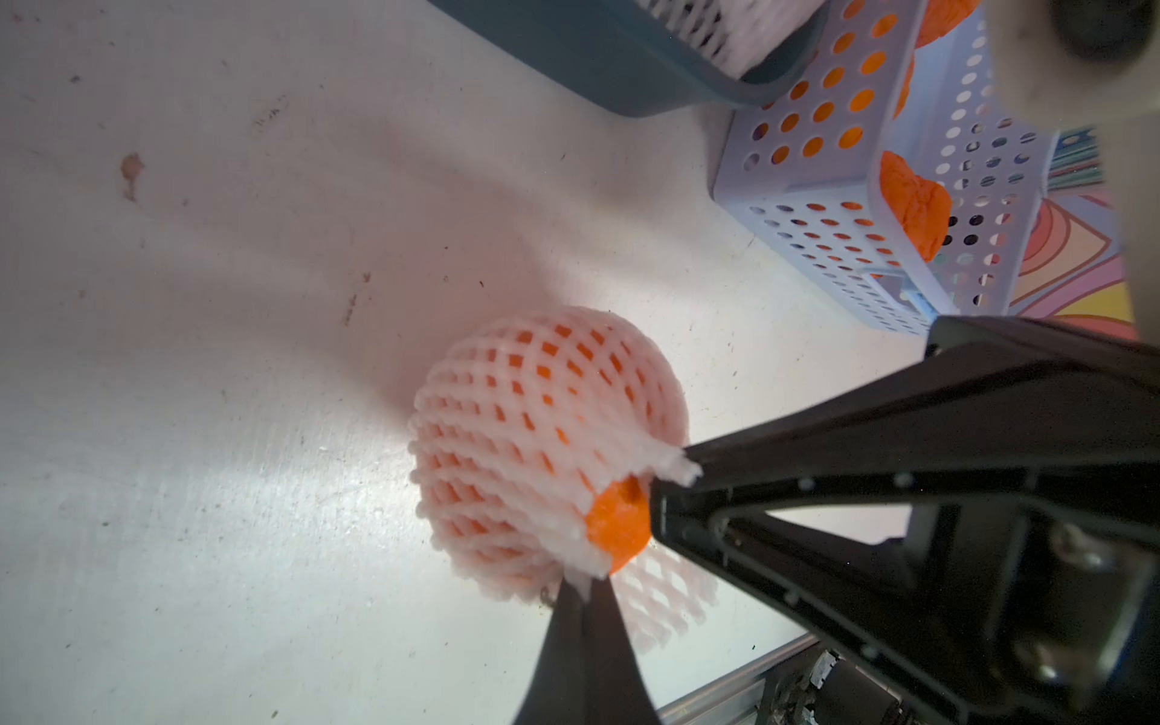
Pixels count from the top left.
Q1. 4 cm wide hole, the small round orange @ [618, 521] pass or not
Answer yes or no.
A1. yes

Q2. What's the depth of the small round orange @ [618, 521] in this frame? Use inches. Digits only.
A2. 3.8

